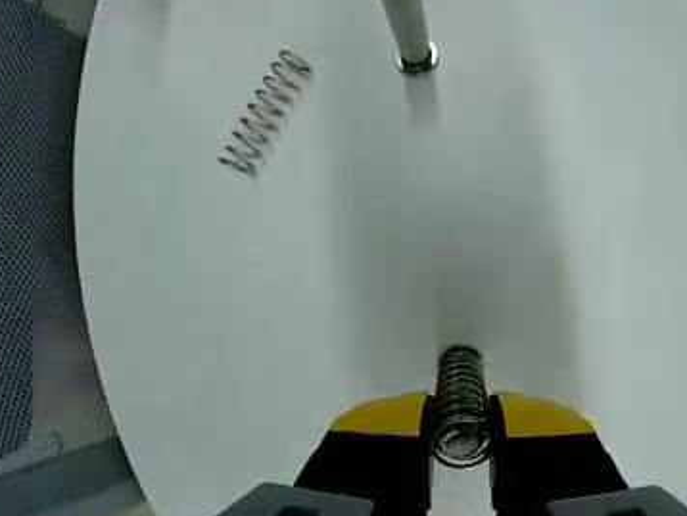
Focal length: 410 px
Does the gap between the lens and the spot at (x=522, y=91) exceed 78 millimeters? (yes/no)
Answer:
yes
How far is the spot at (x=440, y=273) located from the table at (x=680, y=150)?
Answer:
106 millimeters
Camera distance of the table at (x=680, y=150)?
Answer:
111 millimeters
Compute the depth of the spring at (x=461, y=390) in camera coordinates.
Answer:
118 millimeters
